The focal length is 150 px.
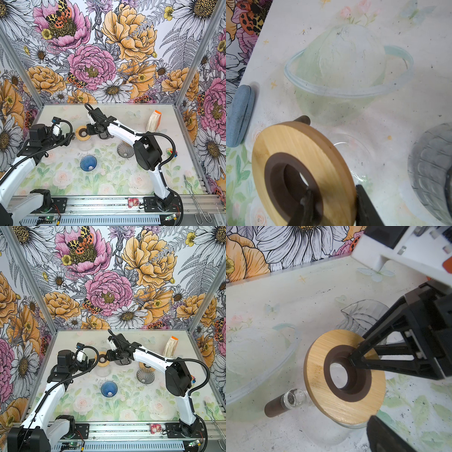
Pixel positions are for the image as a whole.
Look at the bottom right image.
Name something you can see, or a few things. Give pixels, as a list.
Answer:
- wooden ring lid [339,402]
- glass carafe [327,434]

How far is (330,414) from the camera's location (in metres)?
0.158

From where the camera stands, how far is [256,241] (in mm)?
385

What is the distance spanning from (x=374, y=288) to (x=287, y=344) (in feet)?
1.046

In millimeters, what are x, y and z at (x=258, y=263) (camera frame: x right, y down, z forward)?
(-248, -222, 431)

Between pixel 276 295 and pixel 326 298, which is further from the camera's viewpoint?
pixel 326 298

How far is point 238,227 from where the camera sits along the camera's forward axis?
0.335 metres

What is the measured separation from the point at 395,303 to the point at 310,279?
340 mm

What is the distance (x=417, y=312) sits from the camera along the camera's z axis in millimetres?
151

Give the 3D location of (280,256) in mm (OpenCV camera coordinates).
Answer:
(-185, -250, 463)

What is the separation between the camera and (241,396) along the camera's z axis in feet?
0.806

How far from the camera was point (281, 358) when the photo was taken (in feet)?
1.010

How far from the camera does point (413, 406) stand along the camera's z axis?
337 millimetres

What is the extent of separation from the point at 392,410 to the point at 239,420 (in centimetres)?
27.4

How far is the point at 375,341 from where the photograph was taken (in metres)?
0.178

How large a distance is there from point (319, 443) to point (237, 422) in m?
0.141

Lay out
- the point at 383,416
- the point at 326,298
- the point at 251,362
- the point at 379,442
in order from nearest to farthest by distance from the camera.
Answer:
the point at 379,442 → the point at 251,362 → the point at 383,416 → the point at 326,298

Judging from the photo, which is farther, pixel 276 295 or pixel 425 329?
pixel 276 295
